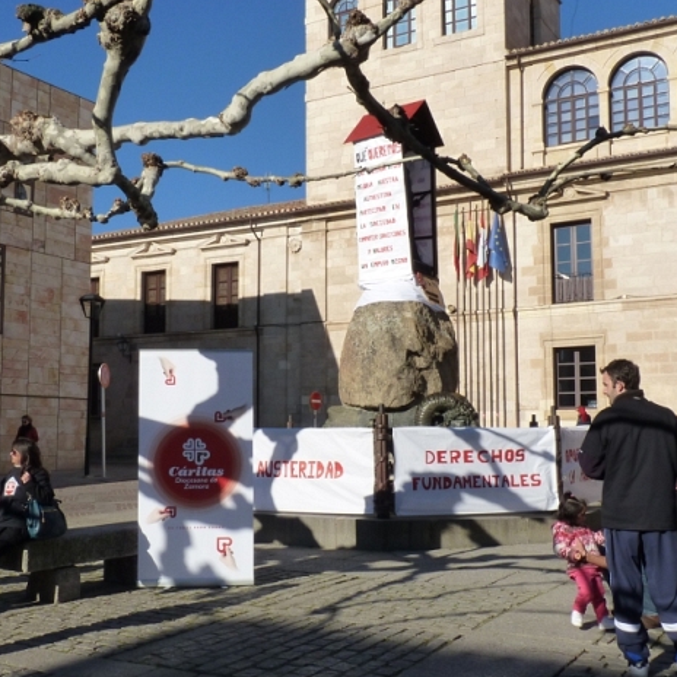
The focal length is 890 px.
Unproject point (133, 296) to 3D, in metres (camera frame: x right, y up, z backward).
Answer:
(-9.09, 1.84, -39.11)

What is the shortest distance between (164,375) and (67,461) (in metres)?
18.1

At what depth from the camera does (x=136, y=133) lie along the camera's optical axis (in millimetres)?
6222

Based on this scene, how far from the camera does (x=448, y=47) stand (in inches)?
1262

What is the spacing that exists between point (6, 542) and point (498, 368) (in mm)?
24015

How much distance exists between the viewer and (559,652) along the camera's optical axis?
5.55 meters

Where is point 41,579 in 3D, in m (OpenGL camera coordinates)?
(-2.46, -2.00, -7.25)

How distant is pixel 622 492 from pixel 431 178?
10.3m

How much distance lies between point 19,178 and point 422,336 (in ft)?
27.9

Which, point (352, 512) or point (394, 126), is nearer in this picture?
point (394, 126)

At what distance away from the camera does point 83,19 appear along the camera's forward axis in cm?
515

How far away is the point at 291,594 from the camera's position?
749cm

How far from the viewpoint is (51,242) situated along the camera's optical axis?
25.0m

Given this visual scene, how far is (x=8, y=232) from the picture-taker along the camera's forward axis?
23647 millimetres

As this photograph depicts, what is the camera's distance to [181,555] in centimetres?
766

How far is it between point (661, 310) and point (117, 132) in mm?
23939

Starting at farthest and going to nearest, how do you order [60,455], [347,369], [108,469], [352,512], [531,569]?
[108,469] > [60,455] > [347,369] > [352,512] > [531,569]

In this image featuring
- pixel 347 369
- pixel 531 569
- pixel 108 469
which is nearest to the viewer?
pixel 531 569

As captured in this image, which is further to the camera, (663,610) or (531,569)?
(531,569)

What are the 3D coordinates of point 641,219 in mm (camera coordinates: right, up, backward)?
(9476, 3719, -28015)

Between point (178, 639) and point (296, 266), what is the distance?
29.2m

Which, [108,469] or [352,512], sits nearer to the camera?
[352,512]

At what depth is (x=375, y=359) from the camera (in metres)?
14.0
